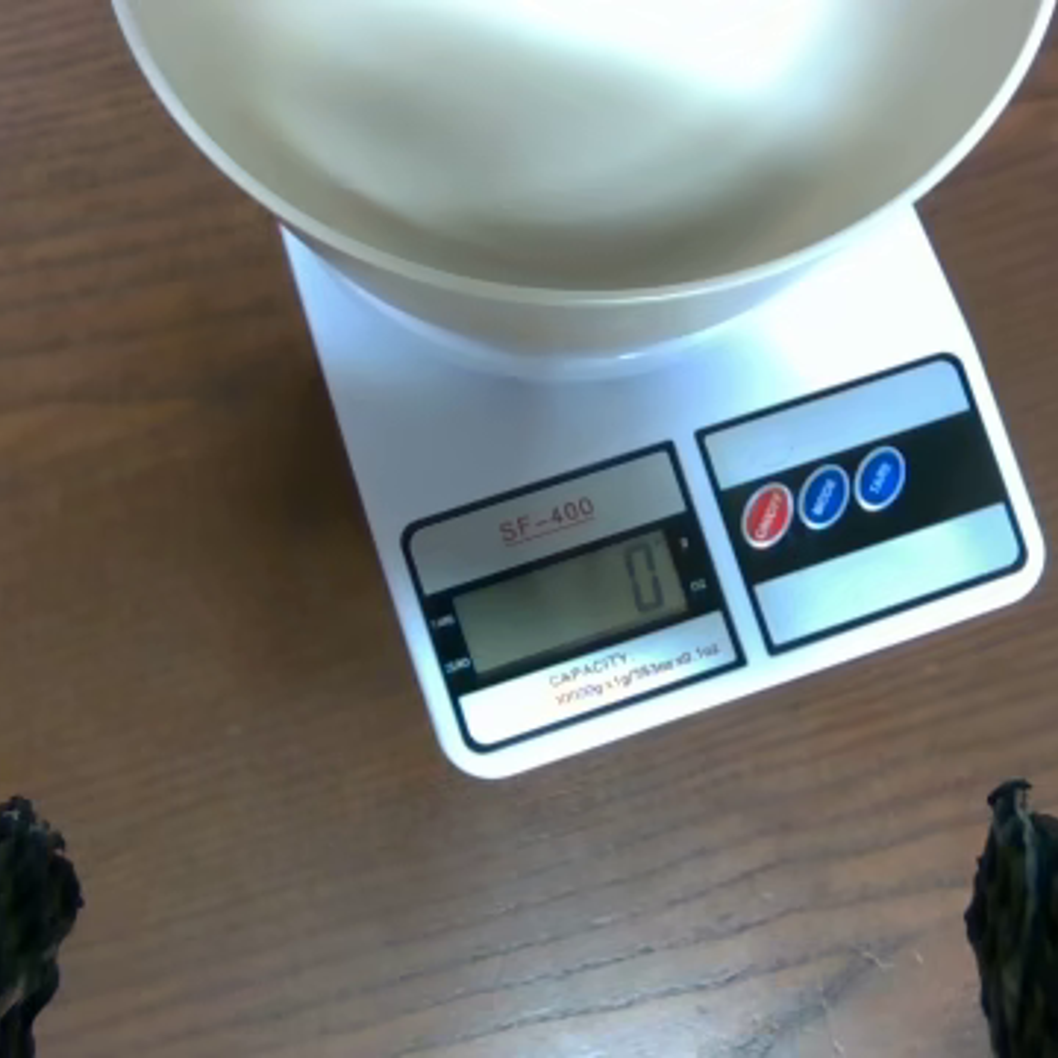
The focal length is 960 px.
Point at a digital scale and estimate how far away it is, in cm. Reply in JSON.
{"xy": [677, 527], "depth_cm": 22.4}
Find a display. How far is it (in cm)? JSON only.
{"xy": [598, 592], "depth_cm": 22.2}
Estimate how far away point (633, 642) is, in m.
0.22
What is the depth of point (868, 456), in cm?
22.7
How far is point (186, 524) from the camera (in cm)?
24.2
